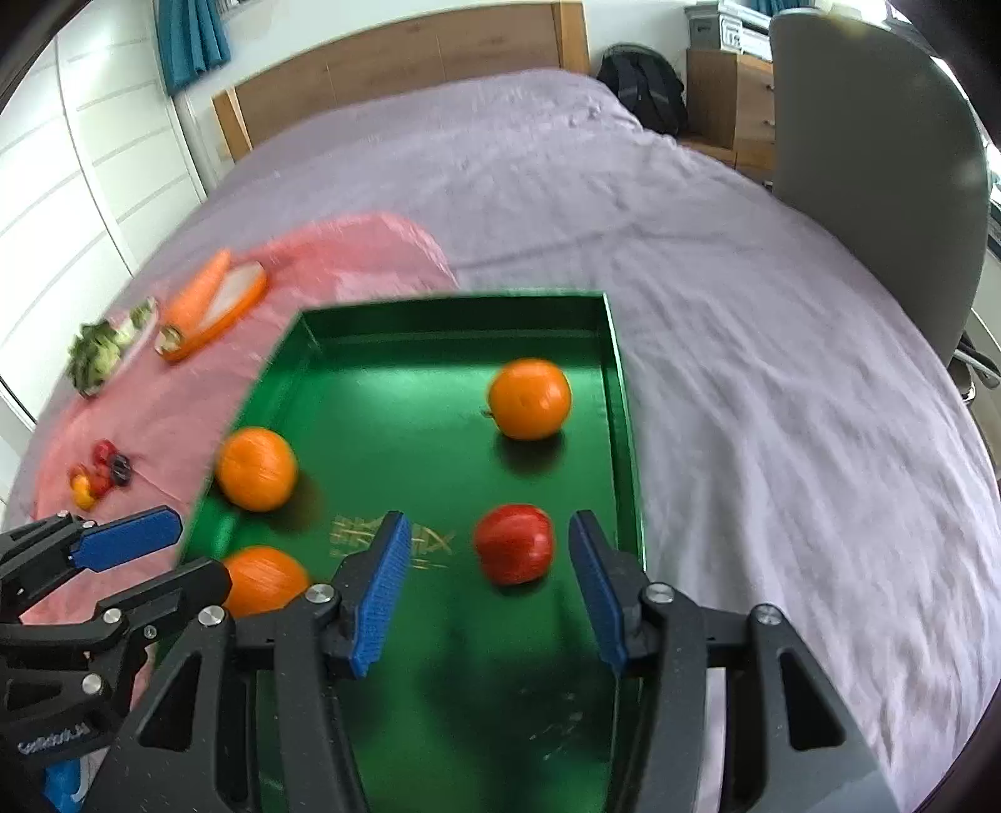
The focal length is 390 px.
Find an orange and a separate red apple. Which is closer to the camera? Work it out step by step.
Orange: at (530, 391), depth ≈ 17.8 cm
Separate red apple: at (512, 540), depth ≈ 14.2 cm
Compare the depths: 14.2 < 17.8
Closer: separate red apple
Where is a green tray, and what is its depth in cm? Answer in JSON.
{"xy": [488, 706], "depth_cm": 12.3}
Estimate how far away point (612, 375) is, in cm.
19.4
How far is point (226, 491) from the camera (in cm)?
17.1
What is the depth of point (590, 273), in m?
0.283
